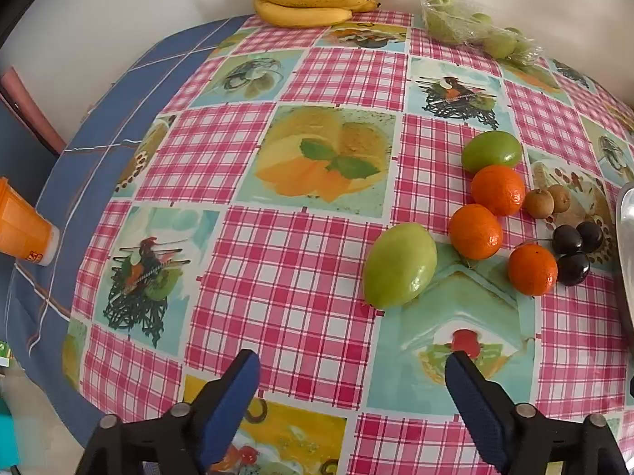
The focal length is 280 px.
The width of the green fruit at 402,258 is 4 cm.
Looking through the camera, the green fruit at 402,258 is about 15 cm away.
